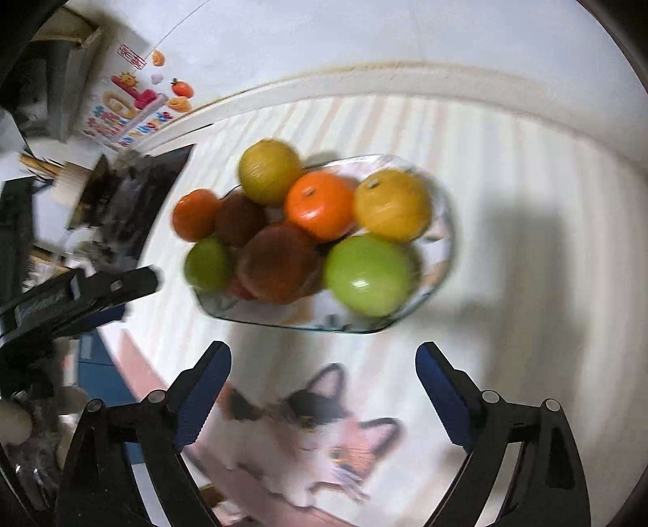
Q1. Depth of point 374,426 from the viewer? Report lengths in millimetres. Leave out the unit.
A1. 175

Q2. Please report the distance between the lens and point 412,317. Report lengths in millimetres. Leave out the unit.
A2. 188

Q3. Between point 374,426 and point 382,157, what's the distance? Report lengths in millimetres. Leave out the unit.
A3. 231

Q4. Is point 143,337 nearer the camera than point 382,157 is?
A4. No.

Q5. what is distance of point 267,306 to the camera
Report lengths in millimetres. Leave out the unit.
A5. 230

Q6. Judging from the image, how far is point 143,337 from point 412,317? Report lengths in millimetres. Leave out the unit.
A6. 405

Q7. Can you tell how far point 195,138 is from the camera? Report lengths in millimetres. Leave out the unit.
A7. 444

